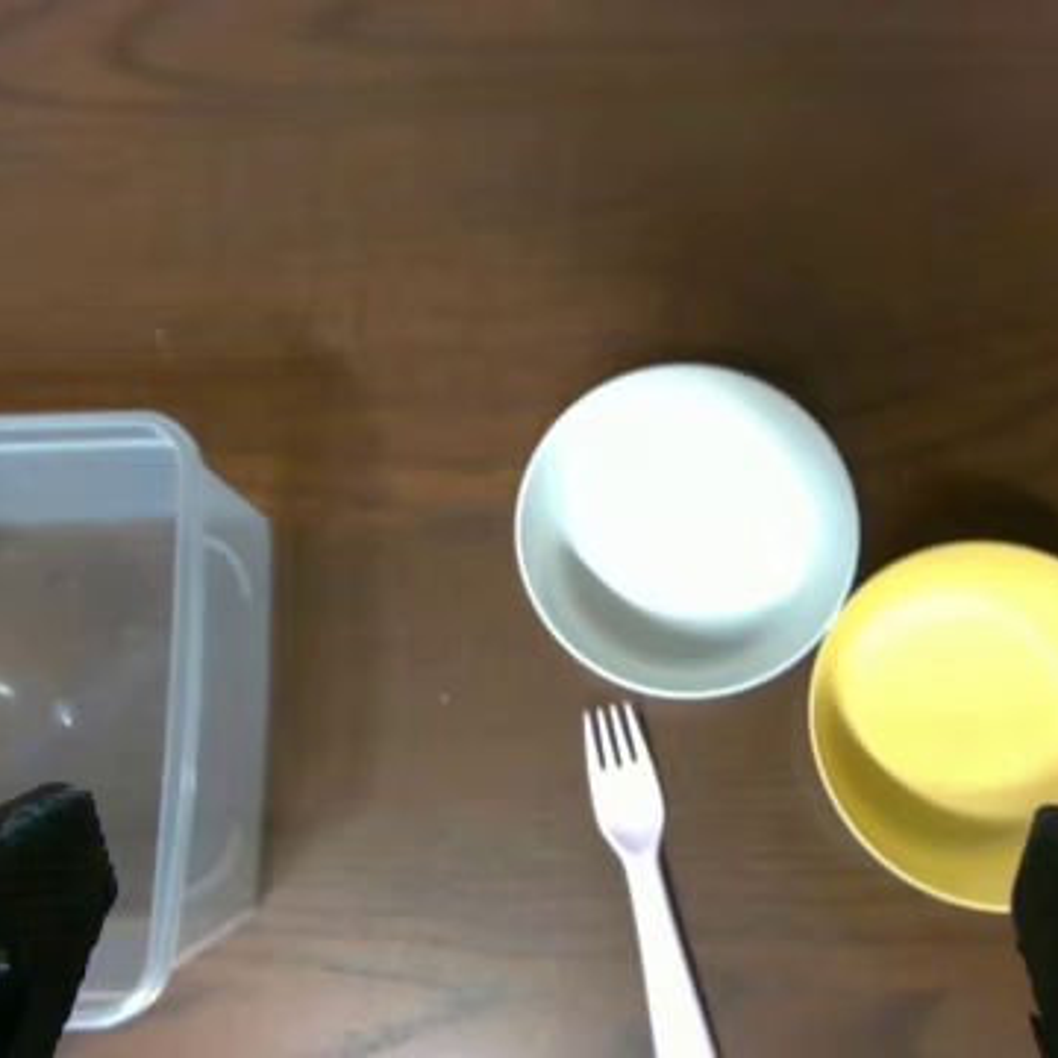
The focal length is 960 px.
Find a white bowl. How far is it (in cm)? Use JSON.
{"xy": [689, 539], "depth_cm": 37.8}
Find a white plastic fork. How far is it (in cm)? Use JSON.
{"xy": [624, 780], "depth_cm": 36.1}
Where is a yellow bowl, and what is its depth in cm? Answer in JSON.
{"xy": [997, 706], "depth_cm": 35.4}
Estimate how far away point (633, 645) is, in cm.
37.2
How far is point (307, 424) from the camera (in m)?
0.407
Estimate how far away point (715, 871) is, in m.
0.354
